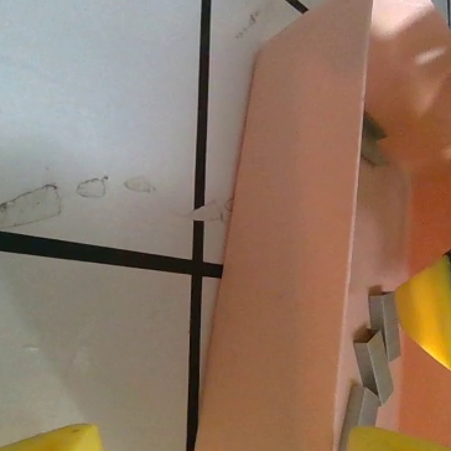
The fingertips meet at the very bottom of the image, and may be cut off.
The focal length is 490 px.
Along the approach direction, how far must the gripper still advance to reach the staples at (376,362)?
8.3 cm
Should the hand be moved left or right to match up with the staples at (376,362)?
right
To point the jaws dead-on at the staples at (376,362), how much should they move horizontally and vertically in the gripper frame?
5.9 cm to the right; 4.2 cm down
